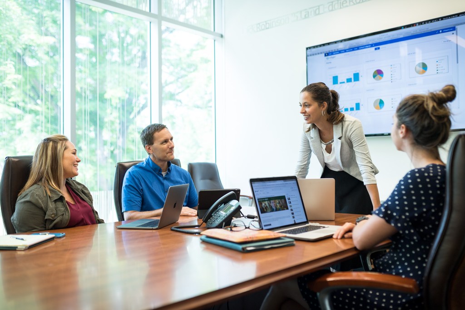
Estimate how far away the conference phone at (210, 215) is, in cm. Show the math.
Edges: (172, 230), (234, 192)
Physical size across the view ≈ 36.0 cm
Apparent size = √((234 - 172)² + (230 - 192)²) = 73 px
Focal length ≈ 400 px
Depth = focal length · physical size / apparent size = 400 · 36.0 / 73 = 197.3 cm
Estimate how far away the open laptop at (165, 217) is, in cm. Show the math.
Edges: (127, 229), (187, 183)
Physical size across the view ≈ 39.4 cm
Apparent size = √((187 - 127)² + (229 - 183)²) = 76 px
Depth = focal length · physical size / apparent size = 400 · 39.4 / 76 = 207.4 cm
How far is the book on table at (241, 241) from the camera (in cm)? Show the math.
Edges: (200, 239), (295, 241)
Physical size across the view ≈ 35.7 cm
Apparent size = √((295 - 200)² + (241 - 239)²) = 95 px
Depth = focal length · physical size / apparent size = 400 · 35.7 / 95 = 150.3 cm
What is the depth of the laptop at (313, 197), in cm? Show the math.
Edges: (316, 178), (316, 221)
Physical size across the view ≈ 23.4 cm
Apparent size = 221 - 178 = 43 px
Depth = focal length · physical size / apparent size = 400 · 23.4 / 43 = 217.7 cm
